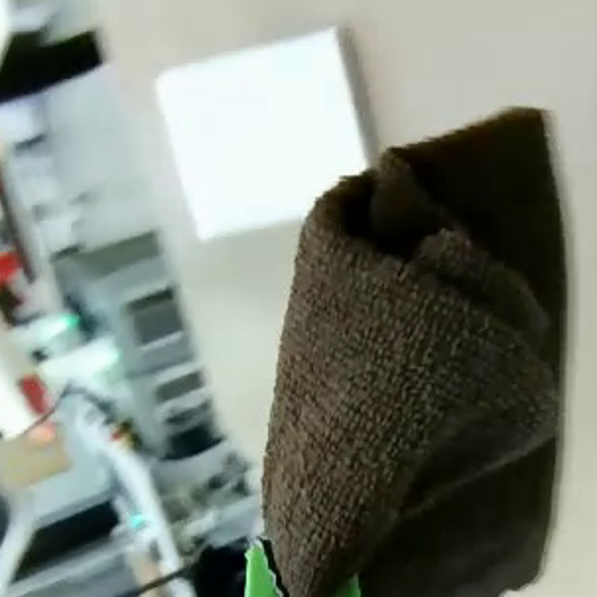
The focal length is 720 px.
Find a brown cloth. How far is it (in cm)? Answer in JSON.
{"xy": [408, 465], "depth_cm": 12.1}
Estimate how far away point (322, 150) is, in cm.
41.3
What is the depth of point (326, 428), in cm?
12.3
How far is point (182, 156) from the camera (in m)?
0.44
